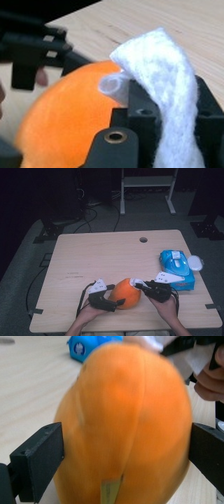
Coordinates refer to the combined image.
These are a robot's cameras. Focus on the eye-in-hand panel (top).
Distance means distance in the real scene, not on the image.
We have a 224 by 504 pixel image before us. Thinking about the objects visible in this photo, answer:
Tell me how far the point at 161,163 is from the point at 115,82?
1.43 inches

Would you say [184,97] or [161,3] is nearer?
[184,97]

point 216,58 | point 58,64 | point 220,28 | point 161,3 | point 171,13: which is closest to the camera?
point 58,64

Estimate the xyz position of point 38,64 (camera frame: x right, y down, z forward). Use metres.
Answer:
(-0.053, -0.015, 0.206)

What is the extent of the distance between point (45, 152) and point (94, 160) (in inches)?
2.57

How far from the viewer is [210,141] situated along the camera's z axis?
0.074 meters

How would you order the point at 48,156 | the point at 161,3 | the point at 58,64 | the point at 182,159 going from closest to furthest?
1. the point at 182,159
2. the point at 48,156
3. the point at 58,64
4. the point at 161,3

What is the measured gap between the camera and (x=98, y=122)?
121 millimetres

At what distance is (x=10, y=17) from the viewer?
21.2 cm

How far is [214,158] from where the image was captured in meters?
0.073

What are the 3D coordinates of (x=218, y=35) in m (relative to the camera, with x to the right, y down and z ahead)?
(0.151, -0.070, 0.379)

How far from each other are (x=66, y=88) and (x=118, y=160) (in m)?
0.083

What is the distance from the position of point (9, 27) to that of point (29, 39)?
0.075 feet

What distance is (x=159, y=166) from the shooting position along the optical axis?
7.3 cm

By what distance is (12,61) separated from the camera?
204mm

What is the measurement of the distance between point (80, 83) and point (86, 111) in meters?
0.018

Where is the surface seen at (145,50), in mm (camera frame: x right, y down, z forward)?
(11, -11, 91)

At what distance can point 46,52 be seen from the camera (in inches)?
8.01

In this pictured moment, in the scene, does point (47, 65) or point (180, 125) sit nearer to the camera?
point (180, 125)

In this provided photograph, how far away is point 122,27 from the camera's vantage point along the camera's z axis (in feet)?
1.506

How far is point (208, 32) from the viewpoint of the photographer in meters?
0.391

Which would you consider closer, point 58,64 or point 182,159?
point 182,159
